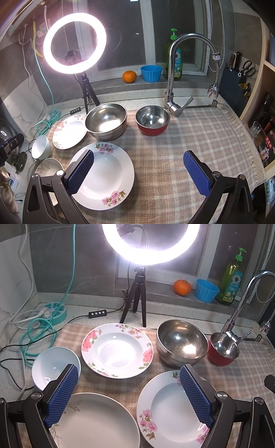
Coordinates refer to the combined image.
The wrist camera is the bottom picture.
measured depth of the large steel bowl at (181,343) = 0.403 m
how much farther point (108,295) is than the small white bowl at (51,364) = 0.271 m
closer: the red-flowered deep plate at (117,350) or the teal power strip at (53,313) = The red-flowered deep plate
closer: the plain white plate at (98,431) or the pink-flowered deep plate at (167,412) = The plain white plate
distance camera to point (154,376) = 0.347 m
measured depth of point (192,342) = 0.400 m
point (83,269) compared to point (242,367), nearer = Point (242,367)
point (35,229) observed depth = 0.326 m
